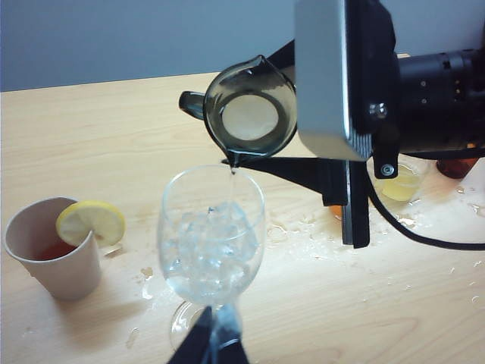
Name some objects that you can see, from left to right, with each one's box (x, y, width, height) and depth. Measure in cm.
- white paper cup: [3, 197, 98, 103]; 33.9 cm
- lemon slice: [55, 200, 70, 46]; 31.6 cm
- ice cube: [163, 258, 22, 20]; 23.9 cm
- ice cube: [189, 279, 35, 26]; 24.3 cm
- glass with yellow liquid: [380, 155, 50, 47]; 51.9 cm

